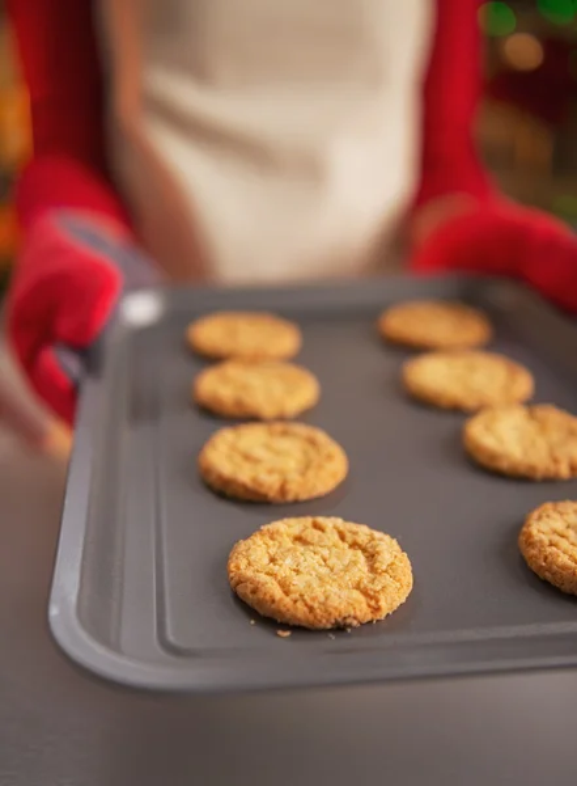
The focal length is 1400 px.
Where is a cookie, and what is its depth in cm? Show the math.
Location: (321, 573)
Edge pixels: (228, 567), (411, 578)
Apparent size = √((411 − 228)² + (578 − 567)²) = 183 px
Actual size ≈ 7.4 cm
Depth = focal length × actual size ÷ apparent size = 1400 × 7.4 ÷ 183 = 56.6 cm
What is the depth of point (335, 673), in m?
0.507
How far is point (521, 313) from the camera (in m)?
0.821
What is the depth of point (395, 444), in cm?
68.3
